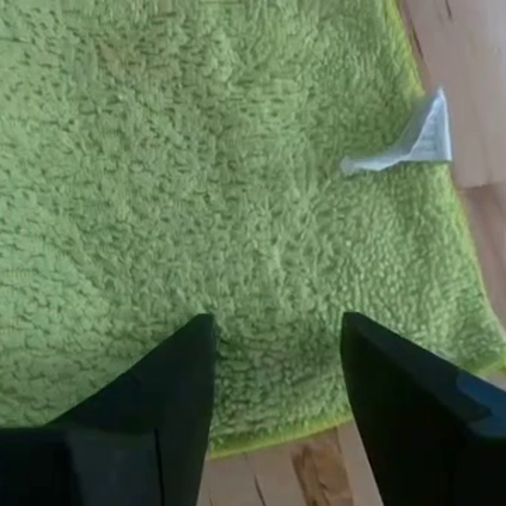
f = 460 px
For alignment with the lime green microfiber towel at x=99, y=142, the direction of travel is left.
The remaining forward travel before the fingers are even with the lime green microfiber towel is 2.0cm.
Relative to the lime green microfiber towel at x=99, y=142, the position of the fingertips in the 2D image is lower.
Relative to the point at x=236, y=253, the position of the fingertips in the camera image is lower.
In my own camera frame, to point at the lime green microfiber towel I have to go up.
